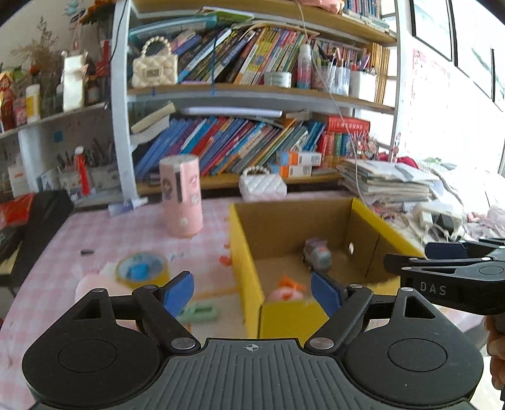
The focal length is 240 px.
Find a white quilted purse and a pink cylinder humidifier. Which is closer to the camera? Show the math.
White quilted purse: at (157, 70), depth ≈ 48.3 cm
Pink cylinder humidifier: at (179, 171), depth ≈ 42.8 cm
Comparison: 42.8 < 48.3
Answer: pink cylinder humidifier
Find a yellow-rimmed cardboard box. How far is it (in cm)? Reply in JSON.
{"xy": [269, 234], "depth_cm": 41.9}
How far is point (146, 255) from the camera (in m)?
0.376
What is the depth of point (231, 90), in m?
0.591
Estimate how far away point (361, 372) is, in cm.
4.5
